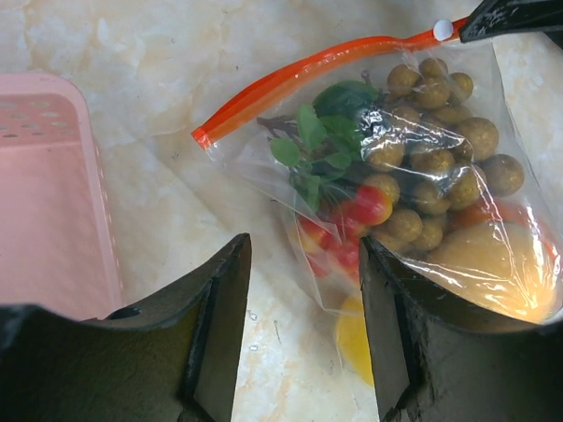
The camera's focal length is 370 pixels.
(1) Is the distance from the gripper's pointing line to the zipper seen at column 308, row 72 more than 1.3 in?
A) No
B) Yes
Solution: A
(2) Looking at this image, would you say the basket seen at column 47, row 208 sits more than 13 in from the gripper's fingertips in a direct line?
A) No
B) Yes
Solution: A
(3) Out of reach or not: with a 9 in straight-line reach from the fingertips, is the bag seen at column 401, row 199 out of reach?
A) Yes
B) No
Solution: B
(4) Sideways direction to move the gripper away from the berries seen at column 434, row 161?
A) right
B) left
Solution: B
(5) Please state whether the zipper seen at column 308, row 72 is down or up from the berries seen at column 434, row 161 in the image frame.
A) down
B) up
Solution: B
